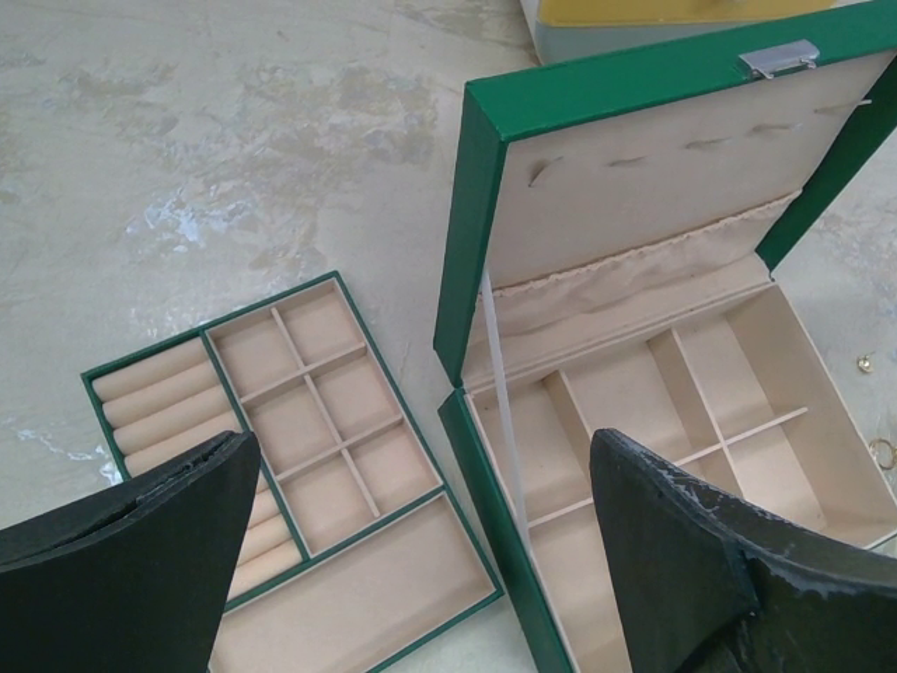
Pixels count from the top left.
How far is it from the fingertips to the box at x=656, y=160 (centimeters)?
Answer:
18.1 cm
